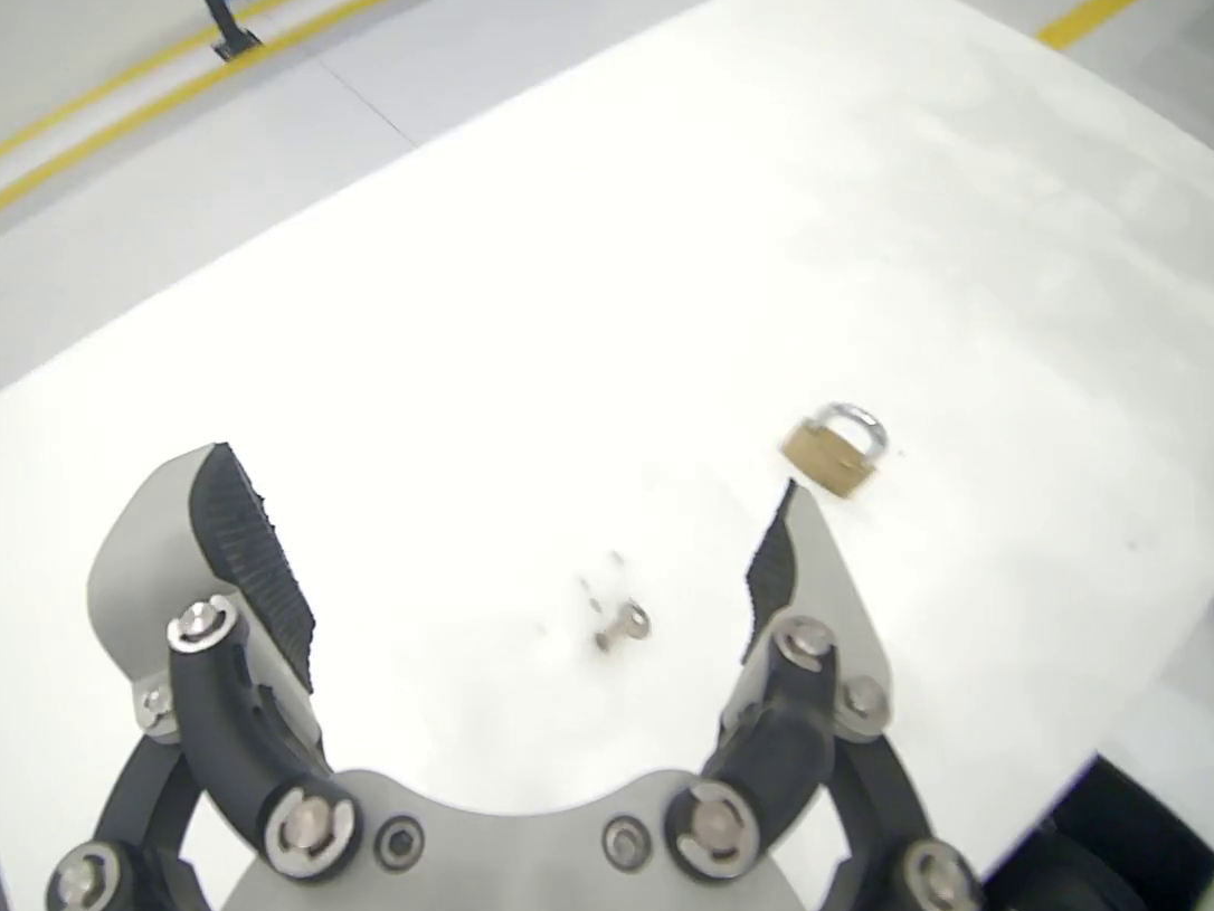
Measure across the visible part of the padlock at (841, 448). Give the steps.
True size ~ 4.1 cm
Endpoints: (811, 418), (869, 475)
Apparent size = sqrt((869 - 811)**2 + (475 - 418)**2) = 81 px
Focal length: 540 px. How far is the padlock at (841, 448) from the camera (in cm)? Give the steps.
Distance from the camera = focal length * true size / apparent size = 540 * 4.1 / 81 = 27.3 cm
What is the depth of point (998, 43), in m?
0.450
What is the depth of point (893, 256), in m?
0.366
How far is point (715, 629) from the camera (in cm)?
28.0
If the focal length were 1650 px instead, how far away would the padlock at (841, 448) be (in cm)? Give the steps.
Distance from the camera = focal length * true size / apparent size = 1650 * 4.1 / 81 = 83.5 cm
